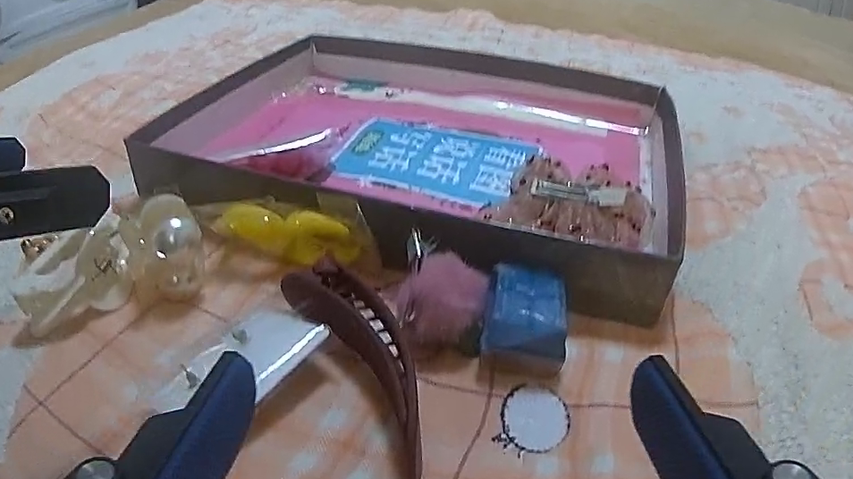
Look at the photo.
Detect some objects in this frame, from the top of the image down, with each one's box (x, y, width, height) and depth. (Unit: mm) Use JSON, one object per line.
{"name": "shallow gray box", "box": [125, 35, 561, 291], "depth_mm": 224}
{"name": "brown beaded scrunchie", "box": [481, 155, 172, 94], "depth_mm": 256}
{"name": "yellow hair claw clip", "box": [211, 203, 152, 63], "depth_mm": 232}
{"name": "blue cube", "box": [480, 265, 88, 107], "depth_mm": 199}

